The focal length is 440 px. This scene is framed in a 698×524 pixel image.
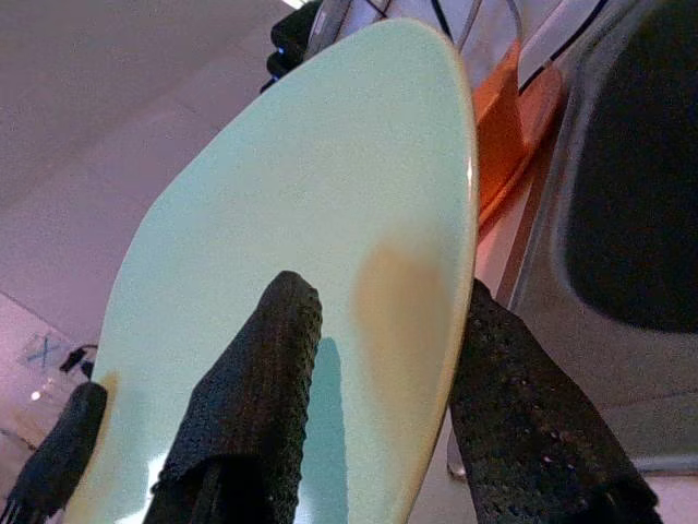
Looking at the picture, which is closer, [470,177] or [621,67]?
[470,177]

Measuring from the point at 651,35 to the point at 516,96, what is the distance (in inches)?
4.10

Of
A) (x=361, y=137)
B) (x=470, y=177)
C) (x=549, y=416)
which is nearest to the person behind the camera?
(x=549, y=416)

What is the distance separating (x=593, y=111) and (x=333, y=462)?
1.062 feet

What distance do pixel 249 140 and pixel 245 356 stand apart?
0.149 meters

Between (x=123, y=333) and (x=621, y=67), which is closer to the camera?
(x=123, y=333)

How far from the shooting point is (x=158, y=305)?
0.730ft

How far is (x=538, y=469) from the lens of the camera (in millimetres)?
61

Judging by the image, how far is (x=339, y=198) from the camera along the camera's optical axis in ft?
0.477

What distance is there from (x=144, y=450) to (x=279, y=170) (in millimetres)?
131

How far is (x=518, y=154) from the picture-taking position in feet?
1.117

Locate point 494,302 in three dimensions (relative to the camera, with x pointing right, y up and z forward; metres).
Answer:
(0.027, -0.009, 0.081)

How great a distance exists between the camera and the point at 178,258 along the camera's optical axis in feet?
0.732

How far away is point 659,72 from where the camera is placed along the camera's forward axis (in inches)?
12.69

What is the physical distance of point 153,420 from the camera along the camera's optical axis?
0.189 metres

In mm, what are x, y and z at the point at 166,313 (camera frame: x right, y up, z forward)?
(-90, -29, 213)

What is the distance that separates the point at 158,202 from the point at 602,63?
0.341m

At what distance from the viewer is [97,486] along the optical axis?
0.195 metres

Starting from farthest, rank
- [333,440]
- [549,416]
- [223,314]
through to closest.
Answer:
[223,314] > [333,440] > [549,416]

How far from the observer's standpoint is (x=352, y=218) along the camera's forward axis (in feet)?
0.451

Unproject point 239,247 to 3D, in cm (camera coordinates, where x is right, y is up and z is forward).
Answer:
(-4.7, 0.3, 18.6)

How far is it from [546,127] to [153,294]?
30.8cm

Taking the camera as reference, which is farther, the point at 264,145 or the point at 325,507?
the point at 264,145
